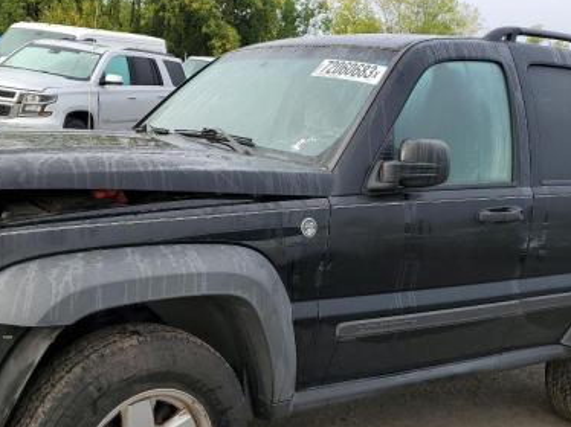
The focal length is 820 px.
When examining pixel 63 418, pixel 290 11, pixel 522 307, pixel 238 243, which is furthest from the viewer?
pixel 290 11

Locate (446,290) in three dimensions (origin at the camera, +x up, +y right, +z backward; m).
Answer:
(-0.32, 0.67, -3.43)

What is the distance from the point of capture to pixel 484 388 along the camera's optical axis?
490cm

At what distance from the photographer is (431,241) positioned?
10.9 ft

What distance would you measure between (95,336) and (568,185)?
241cm

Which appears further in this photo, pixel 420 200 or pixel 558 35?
pixel 558 35

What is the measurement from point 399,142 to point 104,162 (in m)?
1.23

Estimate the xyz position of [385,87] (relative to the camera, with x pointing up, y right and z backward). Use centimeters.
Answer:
(49, 39, -332)

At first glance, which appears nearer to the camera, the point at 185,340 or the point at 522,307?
the point at 185,340

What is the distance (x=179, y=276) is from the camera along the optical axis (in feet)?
8.37

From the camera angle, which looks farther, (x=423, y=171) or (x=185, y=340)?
(x=423, y=171)

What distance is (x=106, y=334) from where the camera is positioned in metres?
2.57

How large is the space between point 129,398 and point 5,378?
37 centimetres

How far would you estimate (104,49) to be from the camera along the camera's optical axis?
1209cm

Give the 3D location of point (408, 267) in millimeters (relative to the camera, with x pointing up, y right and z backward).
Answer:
(-216, 485, -3273)

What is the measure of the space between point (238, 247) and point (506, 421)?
7.66 ft

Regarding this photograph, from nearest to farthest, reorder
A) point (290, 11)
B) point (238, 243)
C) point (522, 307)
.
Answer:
1. point (238, 243)
2. point (522, 307)
3. point (290, 11)

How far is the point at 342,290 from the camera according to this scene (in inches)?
121

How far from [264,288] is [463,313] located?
1101 millimetres

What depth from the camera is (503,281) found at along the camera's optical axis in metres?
3.65

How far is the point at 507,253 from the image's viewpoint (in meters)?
3.63

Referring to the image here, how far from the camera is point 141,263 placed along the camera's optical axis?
2.51 m

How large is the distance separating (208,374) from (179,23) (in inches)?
1496
